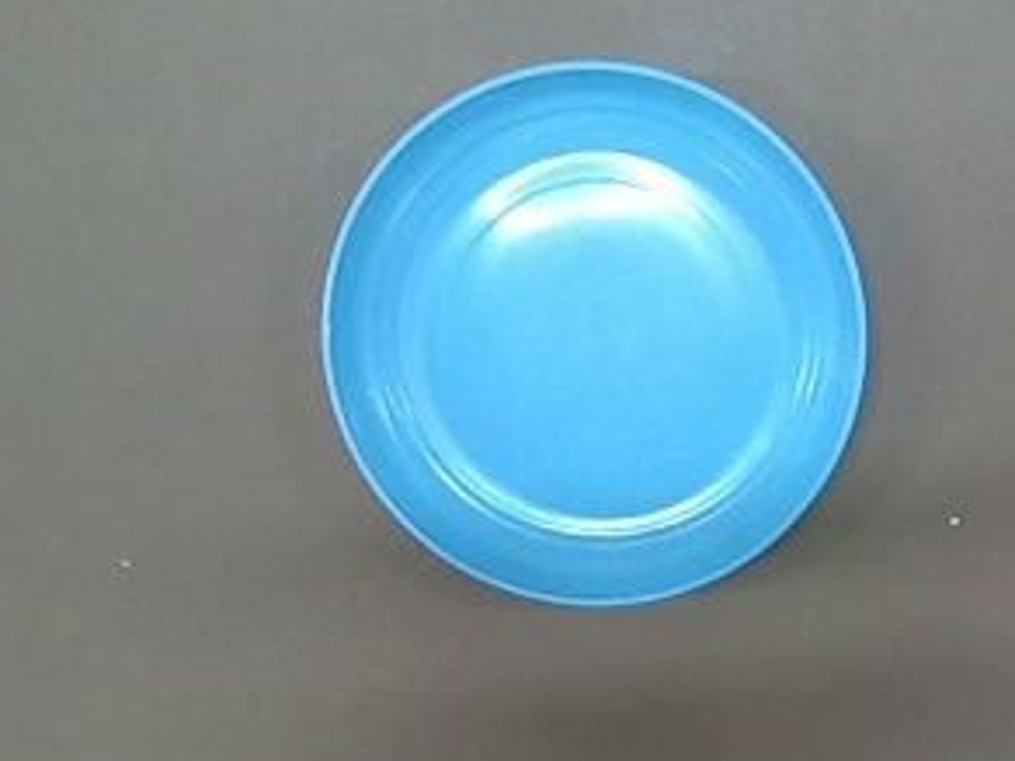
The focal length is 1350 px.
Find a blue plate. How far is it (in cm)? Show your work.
Pixel: (596, 328)
Opposite edges: (321, 333), (863, 333)
Span in the image = 863 − 321 = 542 px
Physical span ≈ 19.7 cm
Distance from the camera = focal length × physical span / span in the image = 1350 × 19.7 / 542 = 49.1 cm
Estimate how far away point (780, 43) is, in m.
0.49
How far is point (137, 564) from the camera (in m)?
0.53
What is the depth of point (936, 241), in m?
0.51
